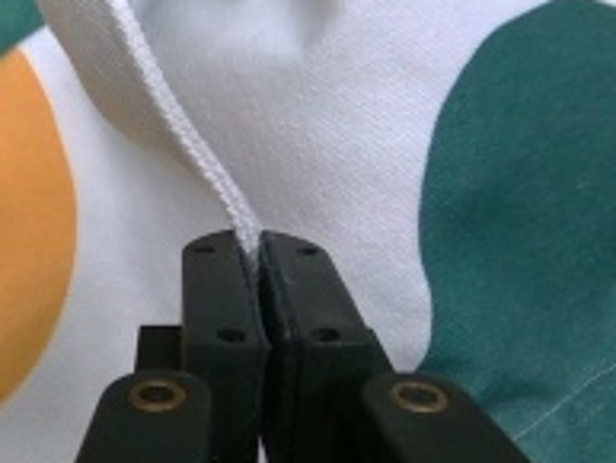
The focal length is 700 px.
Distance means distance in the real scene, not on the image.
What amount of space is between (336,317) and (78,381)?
0.359ft

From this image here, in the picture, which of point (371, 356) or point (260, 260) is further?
point (260, 260)

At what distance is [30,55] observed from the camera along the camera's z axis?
18.4 centimetres

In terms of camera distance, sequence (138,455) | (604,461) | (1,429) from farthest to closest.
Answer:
(604,461) → (1,429) → (138,455)

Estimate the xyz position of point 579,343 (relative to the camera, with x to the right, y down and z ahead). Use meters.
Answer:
(0.076, 0.032, 0.208)

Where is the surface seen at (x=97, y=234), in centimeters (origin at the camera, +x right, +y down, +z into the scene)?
(-5.7, 0.1, 18.2)

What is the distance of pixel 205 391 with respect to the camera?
75 mm

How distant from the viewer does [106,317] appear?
180 millimetres

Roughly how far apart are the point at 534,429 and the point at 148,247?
0.384 ft

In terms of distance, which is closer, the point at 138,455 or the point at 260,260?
the point at 138,455

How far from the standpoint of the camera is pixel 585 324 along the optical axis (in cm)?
21.0

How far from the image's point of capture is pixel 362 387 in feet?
0.28

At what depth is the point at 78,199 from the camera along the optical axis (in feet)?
0.60

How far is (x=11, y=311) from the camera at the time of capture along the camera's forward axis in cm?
17.2

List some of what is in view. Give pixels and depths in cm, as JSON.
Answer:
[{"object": "strap", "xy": [126, 59], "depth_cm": 12.6}]

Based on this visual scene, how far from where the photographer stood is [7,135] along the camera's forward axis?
0.582 feet

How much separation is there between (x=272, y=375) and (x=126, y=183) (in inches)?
4.17

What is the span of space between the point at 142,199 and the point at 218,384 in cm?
10.7
